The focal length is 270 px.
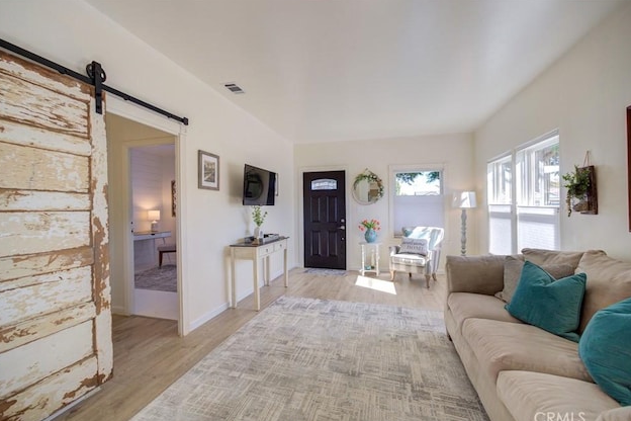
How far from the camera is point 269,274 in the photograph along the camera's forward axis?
14.0 ft

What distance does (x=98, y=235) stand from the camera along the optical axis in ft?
5.81

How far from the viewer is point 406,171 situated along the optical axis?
5.04m

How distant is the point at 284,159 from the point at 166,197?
136 inches

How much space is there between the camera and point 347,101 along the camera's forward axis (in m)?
3.29

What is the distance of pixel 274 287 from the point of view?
4.09m

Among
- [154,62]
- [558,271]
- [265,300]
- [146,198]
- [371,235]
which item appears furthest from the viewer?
[146,198]

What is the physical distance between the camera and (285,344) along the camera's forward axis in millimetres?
2370

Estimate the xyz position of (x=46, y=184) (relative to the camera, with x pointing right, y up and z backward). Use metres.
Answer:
(-1.50, 0.14, -1.49)

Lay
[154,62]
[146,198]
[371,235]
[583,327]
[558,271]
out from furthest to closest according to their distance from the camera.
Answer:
[146,198] > [371,235] > [154,62] > [558,271] > [583,327]

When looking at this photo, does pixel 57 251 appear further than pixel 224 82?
No

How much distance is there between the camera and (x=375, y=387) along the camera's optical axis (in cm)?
181

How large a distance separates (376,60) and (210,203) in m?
2.23

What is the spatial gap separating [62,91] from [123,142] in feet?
5.62

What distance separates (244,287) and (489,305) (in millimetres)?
2871

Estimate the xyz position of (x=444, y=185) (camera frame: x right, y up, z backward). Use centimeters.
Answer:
(234, 45, -480)

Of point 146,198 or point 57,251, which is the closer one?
point 57,251

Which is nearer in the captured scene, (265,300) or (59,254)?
(59,254)

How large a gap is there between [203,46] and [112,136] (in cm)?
187

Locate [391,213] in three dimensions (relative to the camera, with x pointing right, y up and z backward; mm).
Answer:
(1457, -49, -5057)

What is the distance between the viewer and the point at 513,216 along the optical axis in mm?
3314

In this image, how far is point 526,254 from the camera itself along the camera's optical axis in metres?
2.24

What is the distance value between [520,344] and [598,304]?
1.69 ft
